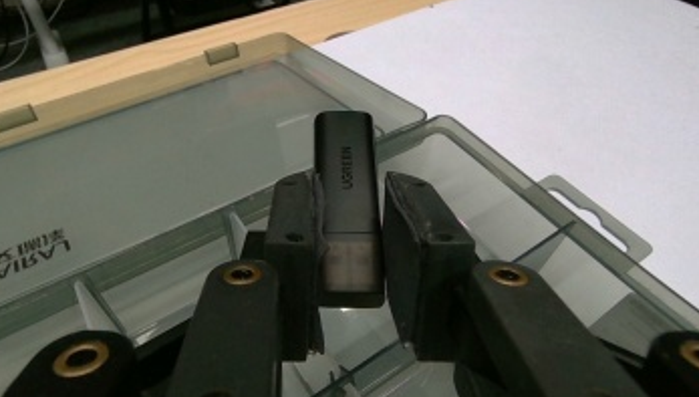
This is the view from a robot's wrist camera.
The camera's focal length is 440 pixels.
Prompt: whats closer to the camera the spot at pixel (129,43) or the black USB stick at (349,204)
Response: the black USB stick at (349,204)

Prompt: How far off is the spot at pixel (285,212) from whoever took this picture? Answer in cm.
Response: about 8.7 centimeters

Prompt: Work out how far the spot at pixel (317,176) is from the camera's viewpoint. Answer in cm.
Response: about 10.3 centimeters

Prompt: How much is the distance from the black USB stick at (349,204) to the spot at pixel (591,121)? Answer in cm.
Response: about 20.9 centimeters

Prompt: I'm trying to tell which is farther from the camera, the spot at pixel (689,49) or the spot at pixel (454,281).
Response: the spot at pixel (689,49)

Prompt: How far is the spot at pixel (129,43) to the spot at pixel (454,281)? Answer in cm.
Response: about 163.4 centimeters

